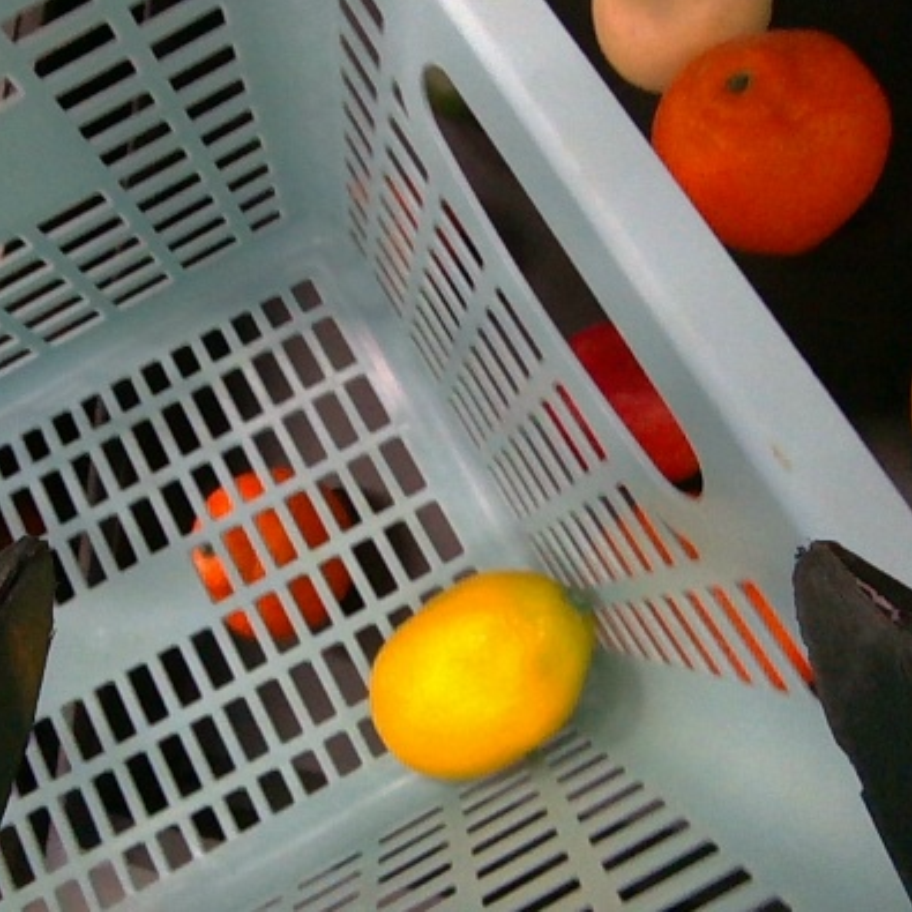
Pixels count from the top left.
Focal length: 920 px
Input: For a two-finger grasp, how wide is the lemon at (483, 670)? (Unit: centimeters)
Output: Around 7.7 centimeters across.
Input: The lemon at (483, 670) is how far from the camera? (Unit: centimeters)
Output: Its depth is about 28.1 centimeters.
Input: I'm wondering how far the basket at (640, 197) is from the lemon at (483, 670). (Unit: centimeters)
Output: ~17.4 centimeters
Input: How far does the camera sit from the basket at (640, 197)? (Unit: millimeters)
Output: It's about 158 millimeters away.
